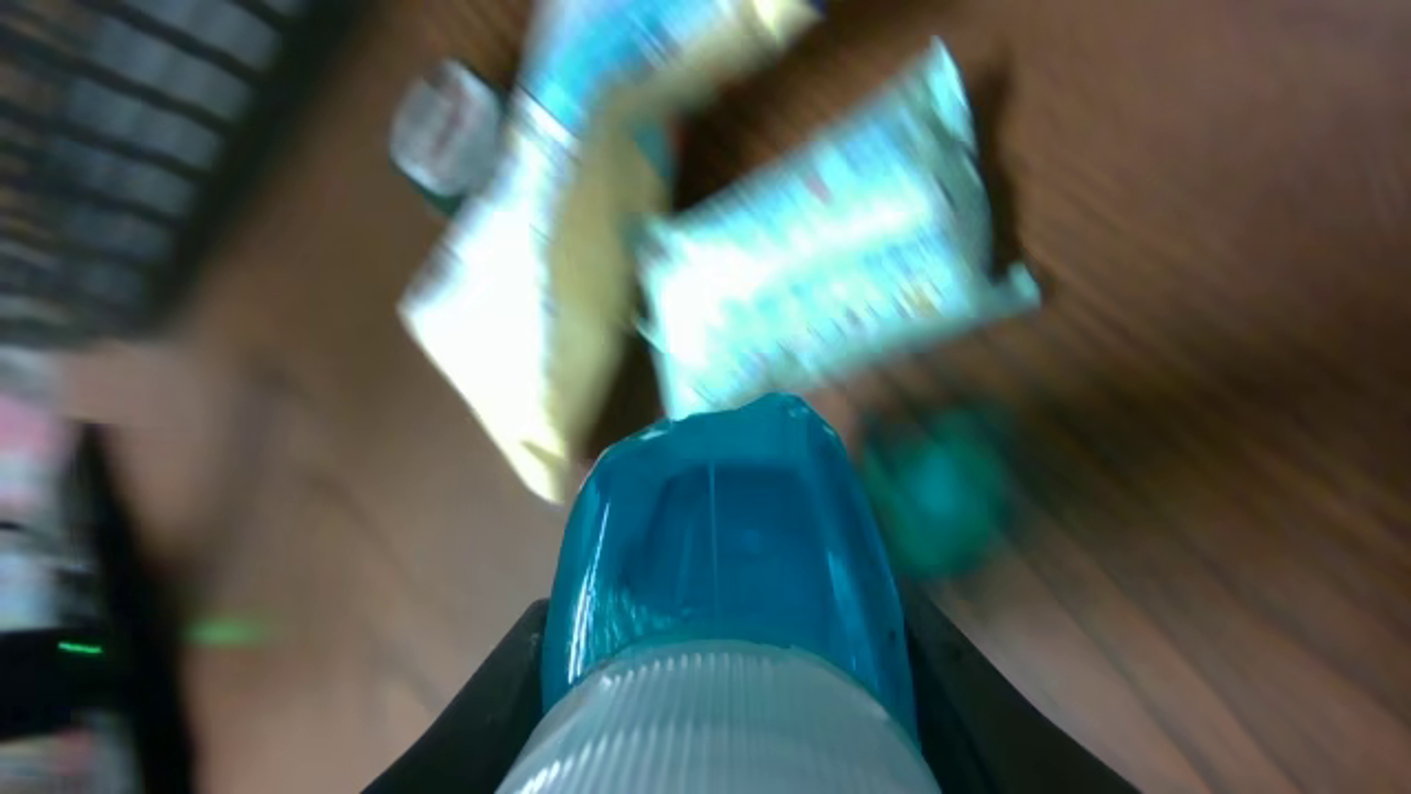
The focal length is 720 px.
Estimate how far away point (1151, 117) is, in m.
0.196
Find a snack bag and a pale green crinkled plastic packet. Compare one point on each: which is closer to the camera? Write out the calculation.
Snack bag: pixel (516, 307), depth ≈ 23.6 cm
Pale green crinkled plastic packet: pixel (821, 272), depth ≈ 21.0 cm
Depths: 21.0 < 23.6
Closer to the camera: pale green crinkled plastic packet
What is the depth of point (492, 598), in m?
0.298
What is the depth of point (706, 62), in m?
0.216
